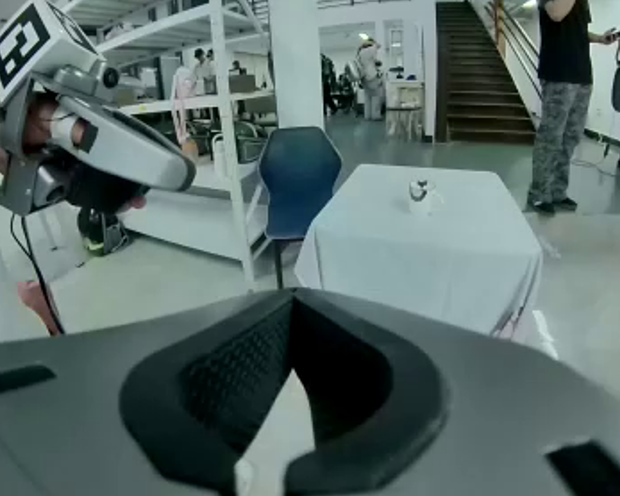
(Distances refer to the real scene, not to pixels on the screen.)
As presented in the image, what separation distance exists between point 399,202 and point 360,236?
0.248m

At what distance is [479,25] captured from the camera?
3.539 metres

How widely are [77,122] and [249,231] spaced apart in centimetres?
142.2

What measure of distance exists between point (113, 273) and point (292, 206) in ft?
4.357

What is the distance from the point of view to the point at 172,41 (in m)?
1.287

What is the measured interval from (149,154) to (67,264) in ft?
7.570

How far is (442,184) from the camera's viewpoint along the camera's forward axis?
3.258 feet

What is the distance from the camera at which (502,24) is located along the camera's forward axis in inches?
115.67

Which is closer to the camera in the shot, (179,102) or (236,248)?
(179,102)

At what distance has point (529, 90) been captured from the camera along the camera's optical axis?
2841mm

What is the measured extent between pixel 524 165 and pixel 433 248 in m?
2.410

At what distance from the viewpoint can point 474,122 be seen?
10.023ft

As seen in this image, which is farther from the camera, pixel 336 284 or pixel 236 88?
pixel 236 88

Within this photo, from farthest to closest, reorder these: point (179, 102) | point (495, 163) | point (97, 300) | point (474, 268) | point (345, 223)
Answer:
point (495, 163) > point (97, 300) > point (179, 102) > point (345, 223) > point (474, 268)

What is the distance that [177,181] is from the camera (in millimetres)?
169

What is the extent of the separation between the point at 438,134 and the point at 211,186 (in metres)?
2.778

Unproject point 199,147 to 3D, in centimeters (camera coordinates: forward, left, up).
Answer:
(156.8, 72.0, 61.8)

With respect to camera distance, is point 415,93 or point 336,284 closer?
point 336,284

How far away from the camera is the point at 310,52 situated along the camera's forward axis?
1.263 meters

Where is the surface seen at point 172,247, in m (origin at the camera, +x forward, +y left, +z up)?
(1.906, 1.007, -0.032)

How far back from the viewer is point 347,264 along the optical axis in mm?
828

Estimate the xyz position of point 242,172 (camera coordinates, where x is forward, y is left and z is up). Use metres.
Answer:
(1.420, 0.377, 0.406)

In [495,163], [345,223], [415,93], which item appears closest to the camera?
[345,223]
